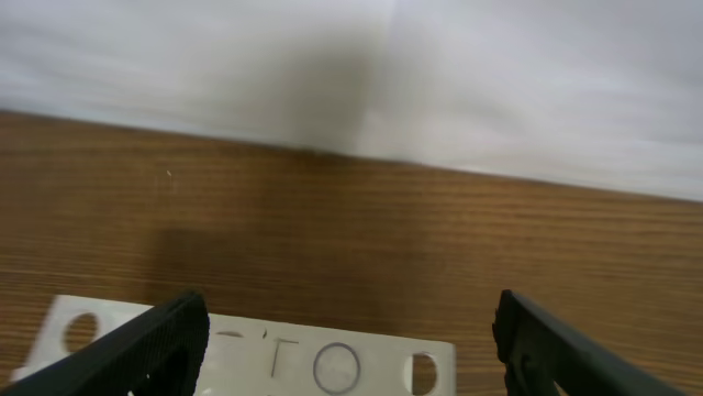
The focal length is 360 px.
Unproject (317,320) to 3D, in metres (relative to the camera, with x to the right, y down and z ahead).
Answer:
(-0.022, 0.082, 0.249)

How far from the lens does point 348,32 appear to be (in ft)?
0.673

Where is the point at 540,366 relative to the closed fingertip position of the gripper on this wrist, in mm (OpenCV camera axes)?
(39, 4, -26)

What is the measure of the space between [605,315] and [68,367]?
0.329 meters

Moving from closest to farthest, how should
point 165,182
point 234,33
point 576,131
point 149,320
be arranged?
point 149,320
point 234,33
point 576,131
point 165,182

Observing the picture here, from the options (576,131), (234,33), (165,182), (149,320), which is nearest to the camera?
(149,320)

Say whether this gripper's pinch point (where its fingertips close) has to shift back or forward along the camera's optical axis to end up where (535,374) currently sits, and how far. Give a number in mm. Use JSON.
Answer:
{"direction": "back", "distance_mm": 22}

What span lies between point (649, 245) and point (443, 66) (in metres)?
0.245

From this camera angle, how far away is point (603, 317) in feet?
0.894

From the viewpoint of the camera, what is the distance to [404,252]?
0.277m

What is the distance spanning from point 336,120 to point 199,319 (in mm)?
201

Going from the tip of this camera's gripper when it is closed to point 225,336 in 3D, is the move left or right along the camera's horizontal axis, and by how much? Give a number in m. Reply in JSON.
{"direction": "left", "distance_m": 0.080}

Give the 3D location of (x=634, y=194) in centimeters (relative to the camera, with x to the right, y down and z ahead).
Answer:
(25.8, -0.7, 32.3)

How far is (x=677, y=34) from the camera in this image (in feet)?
0.617

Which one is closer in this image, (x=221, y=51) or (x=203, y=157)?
(x=221, y=51)

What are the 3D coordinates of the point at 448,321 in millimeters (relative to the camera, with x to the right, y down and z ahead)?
(72, 87, 259)

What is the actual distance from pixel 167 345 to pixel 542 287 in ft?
0.907

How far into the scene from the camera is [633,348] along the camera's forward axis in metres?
0.265

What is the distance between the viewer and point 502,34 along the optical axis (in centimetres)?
19.7

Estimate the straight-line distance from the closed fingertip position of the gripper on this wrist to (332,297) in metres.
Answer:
0.163

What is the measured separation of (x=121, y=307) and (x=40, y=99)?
180mm

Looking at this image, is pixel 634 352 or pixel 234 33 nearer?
pixel 234 33

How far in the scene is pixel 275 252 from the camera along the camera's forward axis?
10.47 inches

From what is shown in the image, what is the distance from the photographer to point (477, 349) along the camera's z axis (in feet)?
0.832

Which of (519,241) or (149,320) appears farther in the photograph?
(519,241)

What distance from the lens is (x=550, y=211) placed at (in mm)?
306

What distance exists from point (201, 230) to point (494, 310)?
22.6 centimetres
